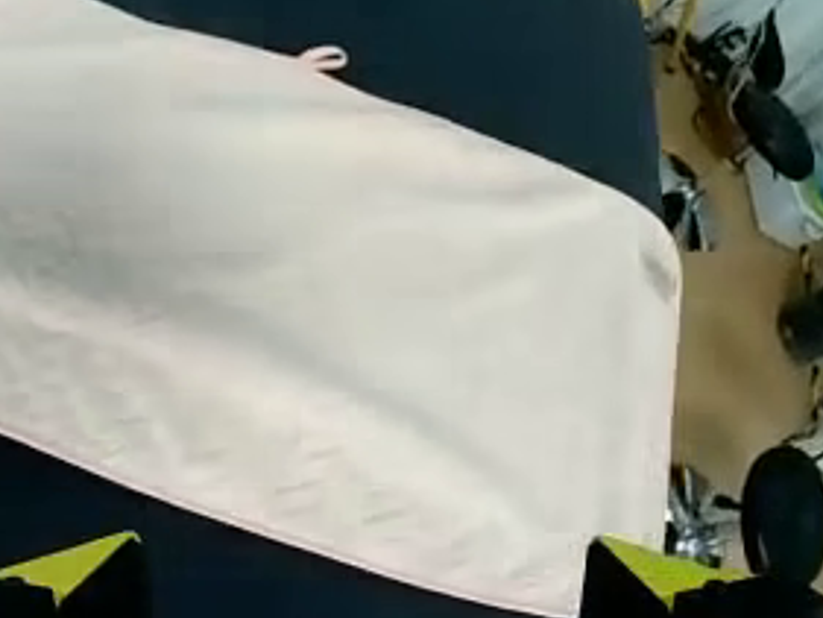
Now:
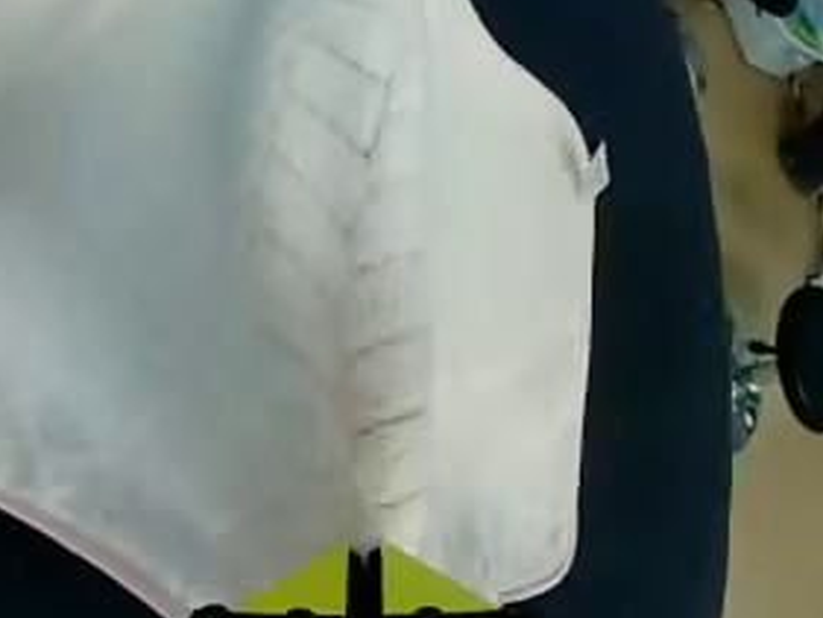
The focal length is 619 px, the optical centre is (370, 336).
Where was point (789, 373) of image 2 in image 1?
[751, 530]
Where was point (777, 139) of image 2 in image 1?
[779, 309]
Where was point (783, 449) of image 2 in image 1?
hidden
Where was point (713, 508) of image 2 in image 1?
hidden
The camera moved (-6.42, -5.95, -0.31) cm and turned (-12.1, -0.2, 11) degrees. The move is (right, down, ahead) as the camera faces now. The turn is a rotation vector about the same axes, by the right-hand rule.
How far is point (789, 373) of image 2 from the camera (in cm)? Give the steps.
Same point in image 1: (751, 530)
Lens distortion: too large to triangulate
Estimated depth: about 101.7 cm
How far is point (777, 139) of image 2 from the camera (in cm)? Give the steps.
Same point in image 1: (779, 309)
Lens distortion: too large to triangulate
Estimated depth: about 169.9 cm
